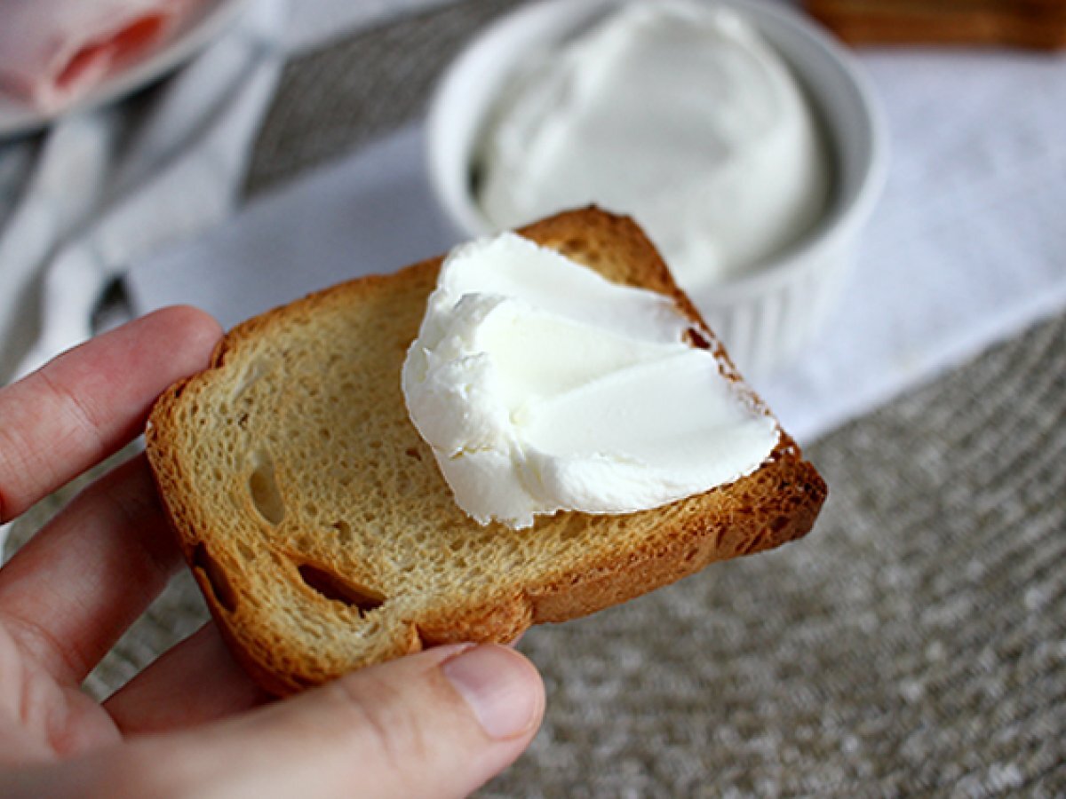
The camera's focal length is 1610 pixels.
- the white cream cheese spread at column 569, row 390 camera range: 23.5 centimetres.
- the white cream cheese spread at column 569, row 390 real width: 3.8 centimetres.
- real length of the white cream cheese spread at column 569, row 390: 5.3 centimetres.
